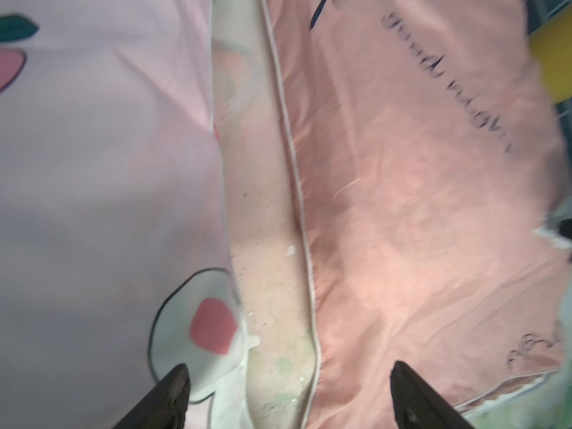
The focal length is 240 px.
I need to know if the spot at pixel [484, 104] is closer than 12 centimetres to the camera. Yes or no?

No

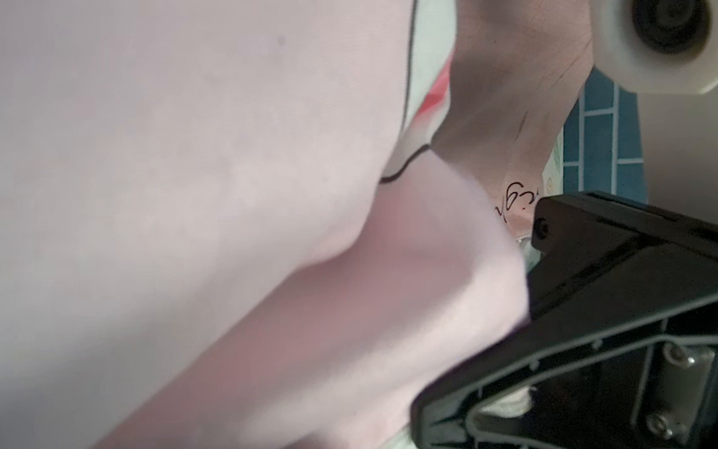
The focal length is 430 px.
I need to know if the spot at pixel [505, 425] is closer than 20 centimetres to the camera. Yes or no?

Yes

